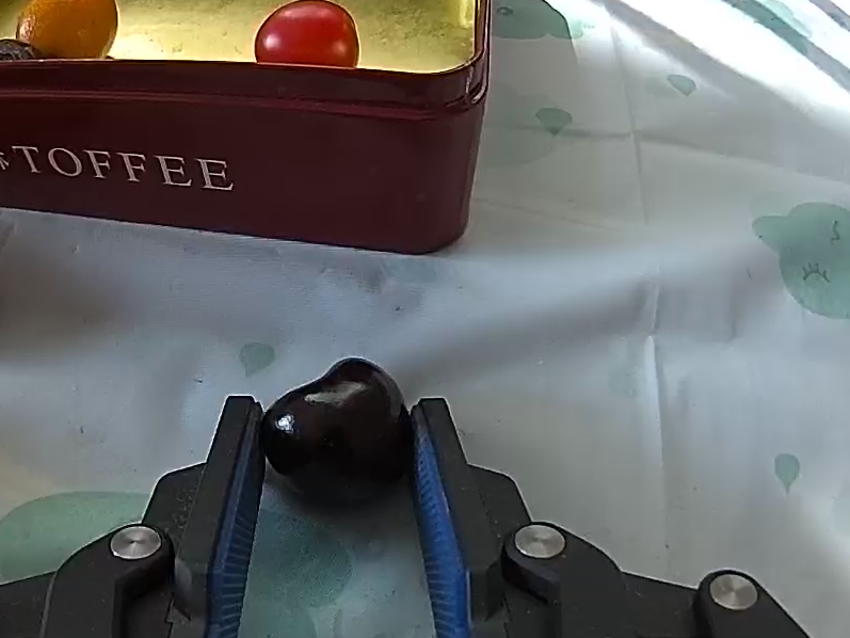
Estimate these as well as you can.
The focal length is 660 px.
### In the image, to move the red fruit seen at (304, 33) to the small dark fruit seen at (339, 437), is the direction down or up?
Down.

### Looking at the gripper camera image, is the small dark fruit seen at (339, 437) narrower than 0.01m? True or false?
False.

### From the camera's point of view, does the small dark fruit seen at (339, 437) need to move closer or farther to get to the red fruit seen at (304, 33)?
Farther.

